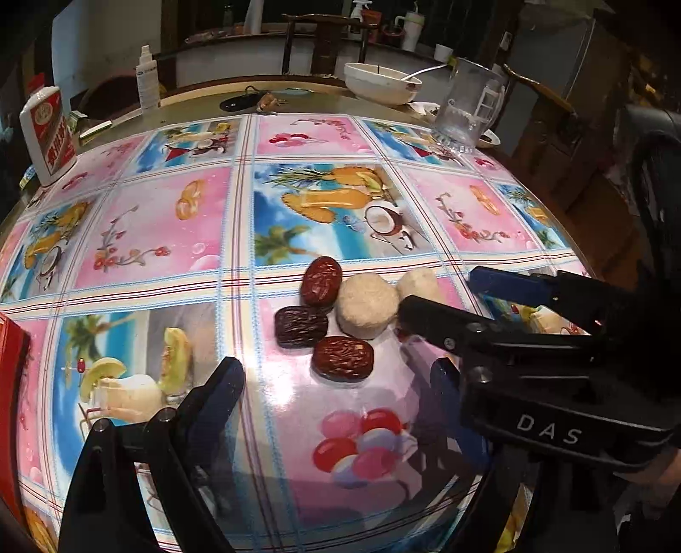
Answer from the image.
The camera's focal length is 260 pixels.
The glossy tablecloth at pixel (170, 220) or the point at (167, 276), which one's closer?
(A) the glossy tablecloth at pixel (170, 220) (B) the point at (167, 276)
B
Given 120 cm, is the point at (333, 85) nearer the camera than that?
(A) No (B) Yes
B
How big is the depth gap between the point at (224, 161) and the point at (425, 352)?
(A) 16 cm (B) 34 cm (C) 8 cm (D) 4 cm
C
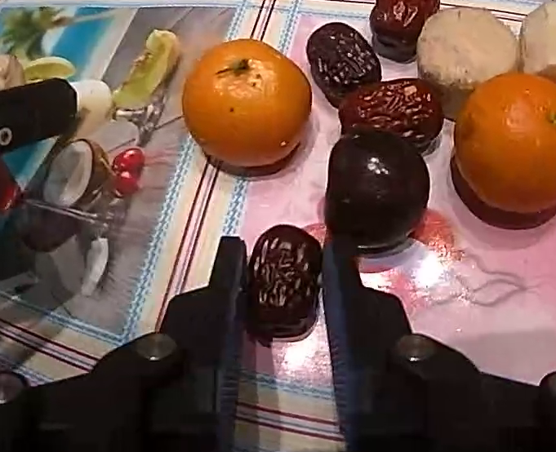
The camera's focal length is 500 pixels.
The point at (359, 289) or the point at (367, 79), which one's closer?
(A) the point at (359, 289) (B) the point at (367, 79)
A
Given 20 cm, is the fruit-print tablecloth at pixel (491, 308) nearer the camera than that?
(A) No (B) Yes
B
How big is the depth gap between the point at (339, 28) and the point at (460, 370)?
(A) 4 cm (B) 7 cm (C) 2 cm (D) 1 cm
B
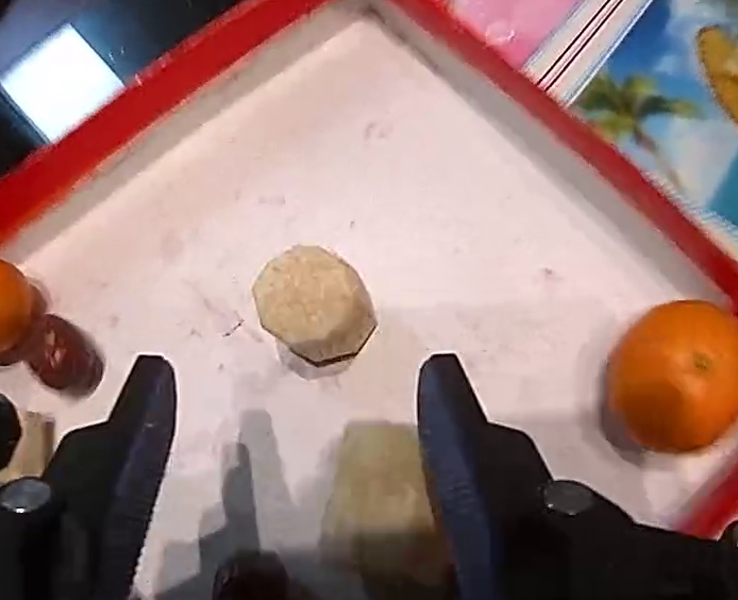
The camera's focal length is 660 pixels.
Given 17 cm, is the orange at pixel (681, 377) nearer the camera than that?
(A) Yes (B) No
A
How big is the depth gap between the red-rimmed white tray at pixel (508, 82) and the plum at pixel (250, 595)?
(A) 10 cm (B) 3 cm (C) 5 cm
B
